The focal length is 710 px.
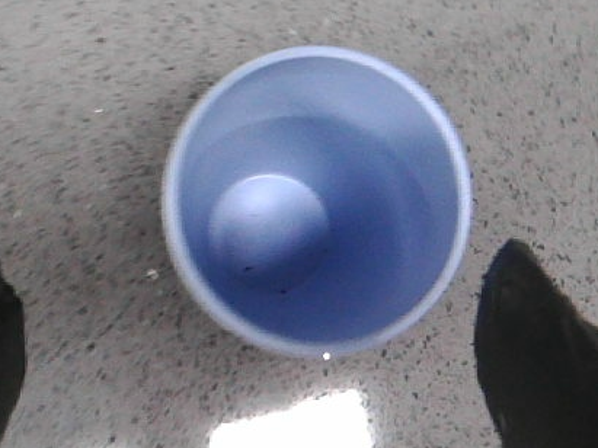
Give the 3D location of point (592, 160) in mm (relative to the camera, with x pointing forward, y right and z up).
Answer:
(311, 125, 27)

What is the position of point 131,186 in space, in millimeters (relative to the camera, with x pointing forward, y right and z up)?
(280, -66, 15)

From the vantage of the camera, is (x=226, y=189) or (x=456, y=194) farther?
(x=226, y=189)

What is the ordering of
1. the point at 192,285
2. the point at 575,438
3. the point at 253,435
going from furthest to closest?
the point at 253,435
the point at 192,285
the point at 575,438

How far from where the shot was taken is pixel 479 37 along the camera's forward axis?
0.311m

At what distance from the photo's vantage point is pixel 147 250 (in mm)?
278

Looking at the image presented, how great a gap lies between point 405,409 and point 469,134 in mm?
115

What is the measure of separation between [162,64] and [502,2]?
0.502ft

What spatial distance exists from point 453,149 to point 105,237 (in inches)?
5.83

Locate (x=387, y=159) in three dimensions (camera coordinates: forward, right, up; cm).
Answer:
(21.4, 2.7, 1.9)

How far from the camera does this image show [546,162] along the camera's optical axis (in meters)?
0.308

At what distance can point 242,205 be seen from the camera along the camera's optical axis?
0.931 ft

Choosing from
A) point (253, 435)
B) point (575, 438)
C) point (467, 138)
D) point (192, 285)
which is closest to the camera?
point (575, 438)

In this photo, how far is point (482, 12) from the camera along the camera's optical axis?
313mm

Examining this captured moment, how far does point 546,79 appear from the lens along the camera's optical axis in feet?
1.028

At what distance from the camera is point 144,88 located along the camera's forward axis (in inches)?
11.26

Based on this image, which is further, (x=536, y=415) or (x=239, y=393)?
(x=239, y=393)

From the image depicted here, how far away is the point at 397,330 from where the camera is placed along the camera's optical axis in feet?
0.588

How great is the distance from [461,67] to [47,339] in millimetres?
202

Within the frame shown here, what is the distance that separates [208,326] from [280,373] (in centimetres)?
3.3

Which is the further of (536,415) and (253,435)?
(253,435)

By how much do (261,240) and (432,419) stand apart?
0.313ft

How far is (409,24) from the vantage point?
307 millimetres
